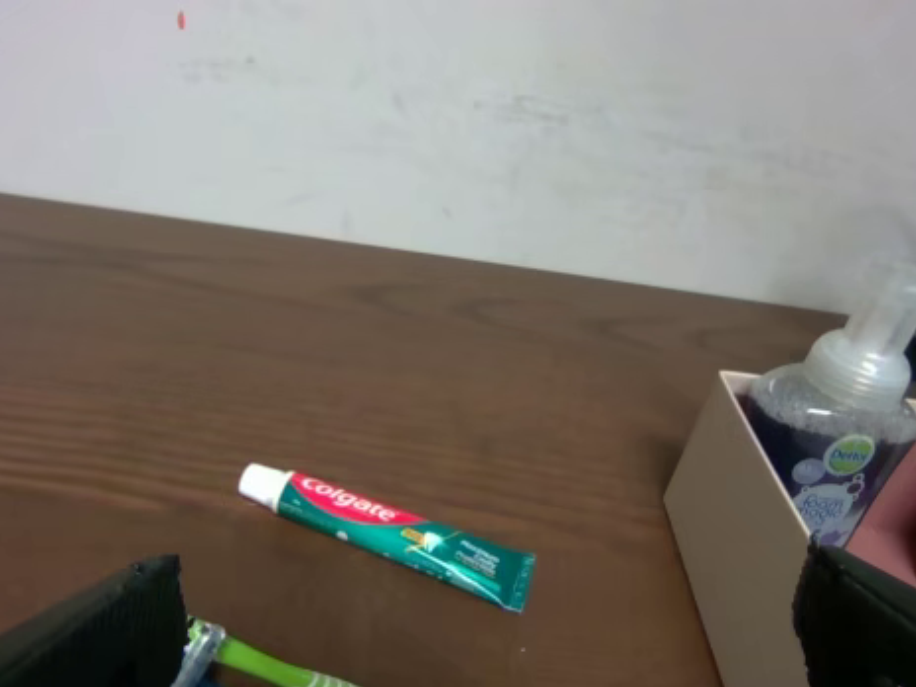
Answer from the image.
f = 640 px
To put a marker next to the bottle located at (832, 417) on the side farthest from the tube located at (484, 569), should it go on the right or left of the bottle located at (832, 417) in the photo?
right
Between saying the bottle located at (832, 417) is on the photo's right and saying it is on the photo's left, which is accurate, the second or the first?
the first
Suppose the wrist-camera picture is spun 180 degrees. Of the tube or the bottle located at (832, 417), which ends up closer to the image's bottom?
the bottle
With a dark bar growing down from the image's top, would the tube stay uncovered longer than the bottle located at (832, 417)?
yes
